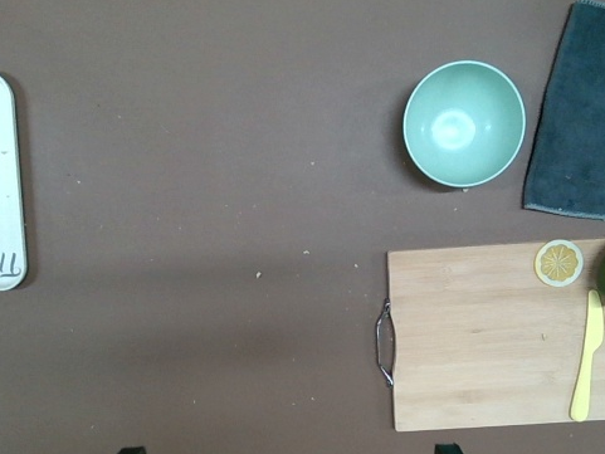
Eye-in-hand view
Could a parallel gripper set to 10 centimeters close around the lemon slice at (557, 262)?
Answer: Yes.
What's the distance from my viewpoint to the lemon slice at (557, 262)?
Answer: The camera is 58.9 centimeters from the lemon slice at (557, 262).
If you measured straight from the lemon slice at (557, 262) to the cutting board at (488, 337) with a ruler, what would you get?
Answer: ~12.4 centimeters
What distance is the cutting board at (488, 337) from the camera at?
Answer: Close to 60.8 centimeters.
